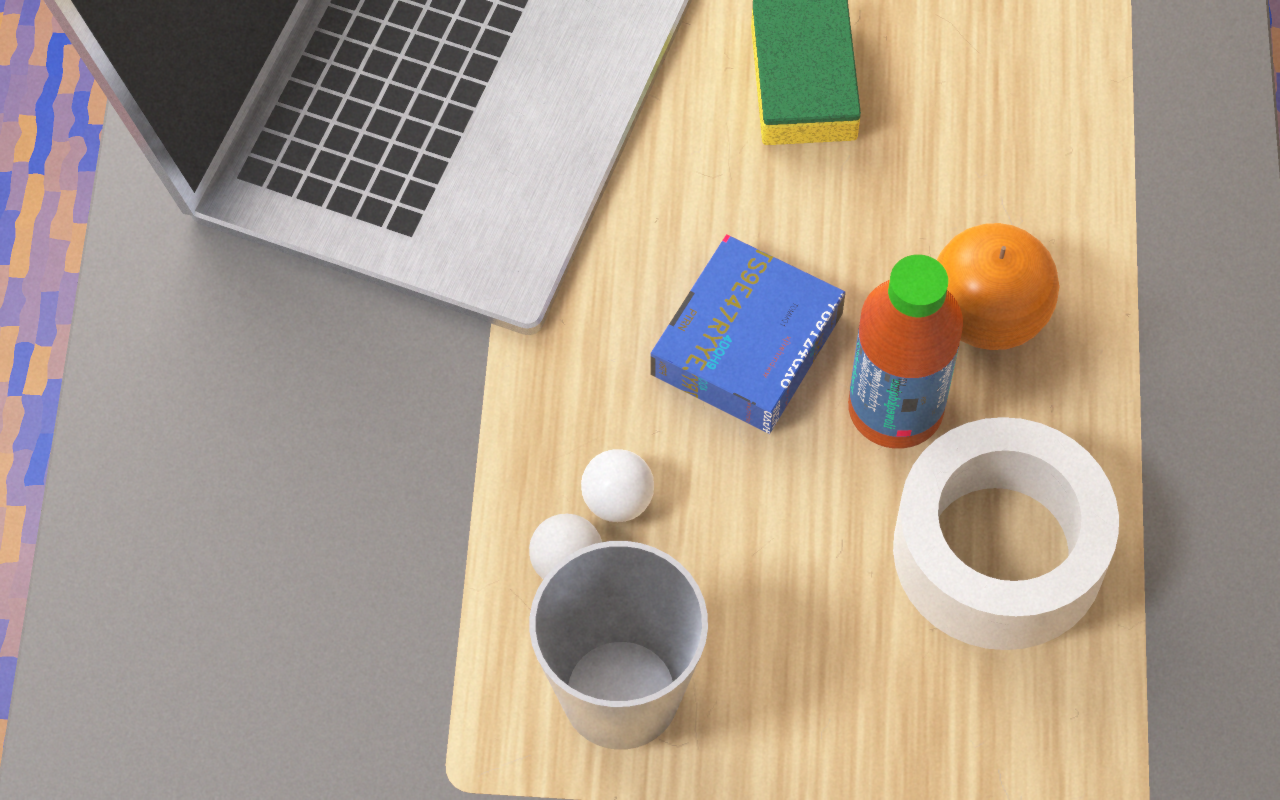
Check whether the width of the box near [747, 333] is under 0.2 metres.
A) No B) Yes
=> B)
Check whether the width of the roll of tape near [1030, 473] is under 0.05 metres.
A) Yes B) No
=> B)
Check whether the width of the ball near [617, 485] is under 0.09 metres.
A) No B) Yes
=> B)
Roughly how far is the roll of tape near [1030, 473] from the sponge near [805, 71] in the actual scene?
A) 0.47 metres B) 0.28 metres
=> B)
